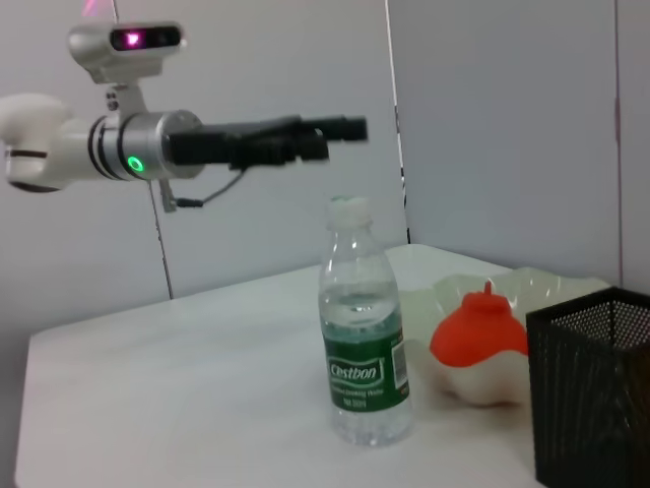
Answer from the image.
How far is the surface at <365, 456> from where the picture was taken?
Around 43.7 cm
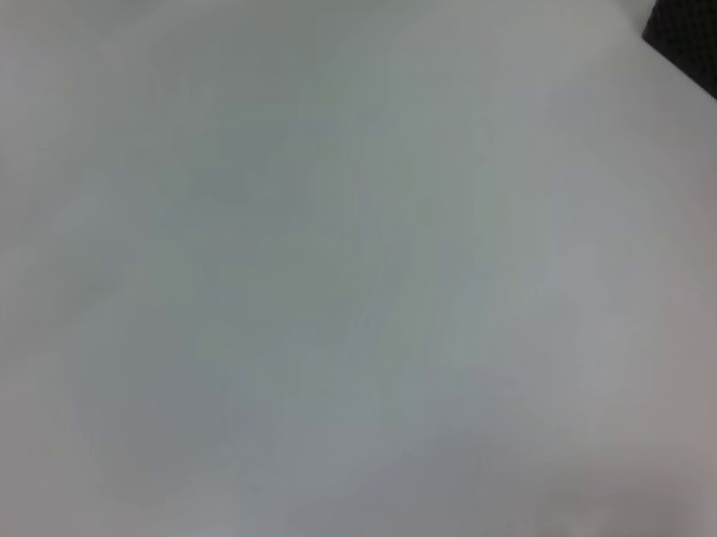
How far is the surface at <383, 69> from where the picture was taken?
Around 22.2 cm
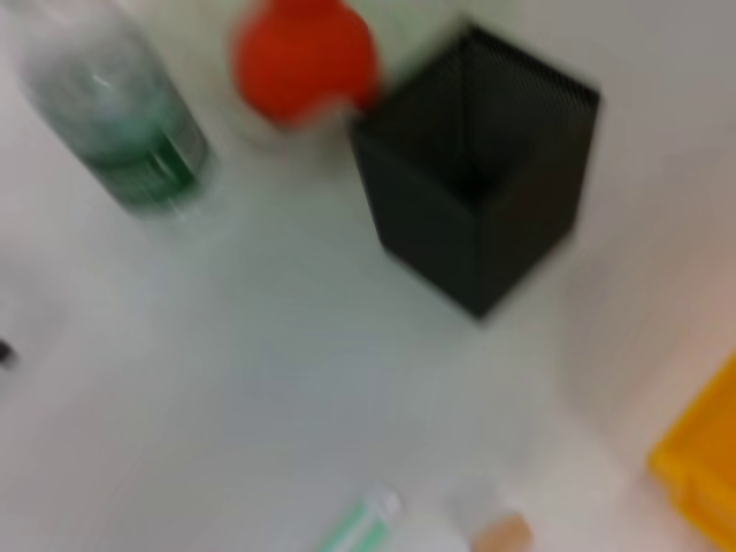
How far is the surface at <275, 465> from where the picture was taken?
Around 31.5 cm
